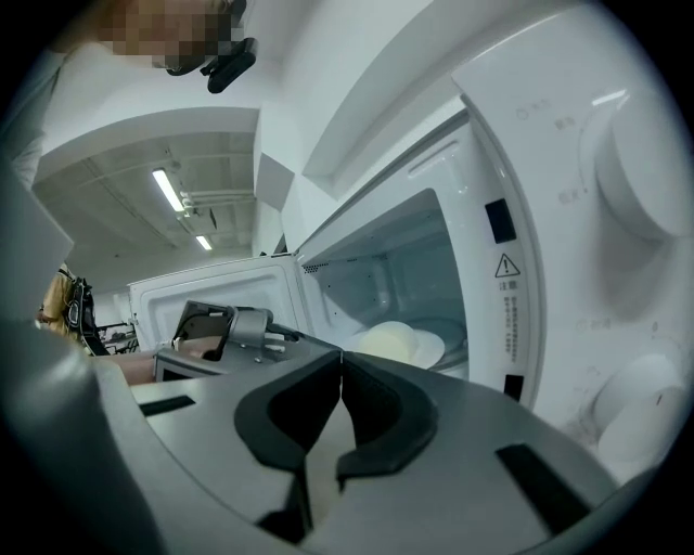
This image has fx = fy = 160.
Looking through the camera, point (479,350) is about 8 cm away.
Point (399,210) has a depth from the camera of 13 cm.
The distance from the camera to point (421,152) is 9 cm.
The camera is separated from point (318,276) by 34 cm.
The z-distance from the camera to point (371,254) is 42 cm.
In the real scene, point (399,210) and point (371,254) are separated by 30 cm, point to point.
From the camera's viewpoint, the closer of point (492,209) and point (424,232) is point (492,209).
